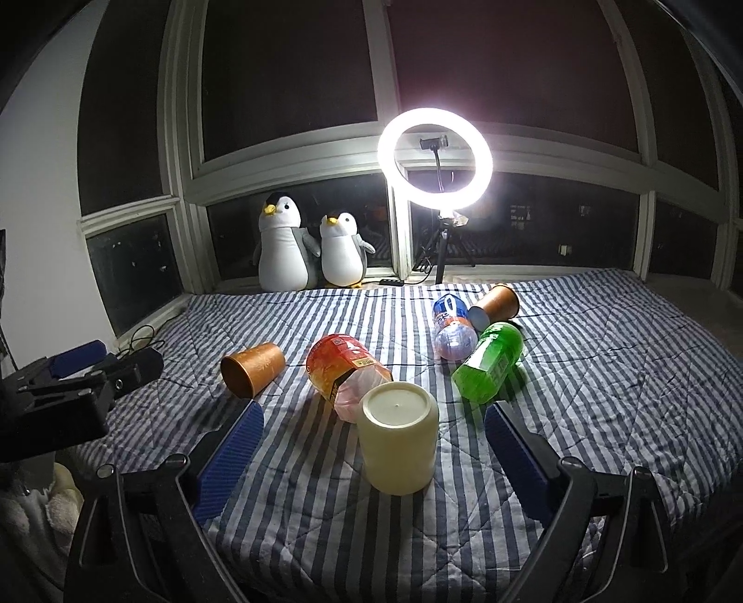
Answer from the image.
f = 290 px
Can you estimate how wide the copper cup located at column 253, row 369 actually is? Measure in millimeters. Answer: 66 mm
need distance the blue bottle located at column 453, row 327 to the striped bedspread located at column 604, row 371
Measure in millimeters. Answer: 272 mm
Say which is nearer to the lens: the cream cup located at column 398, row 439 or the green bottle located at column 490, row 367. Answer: the cream cup
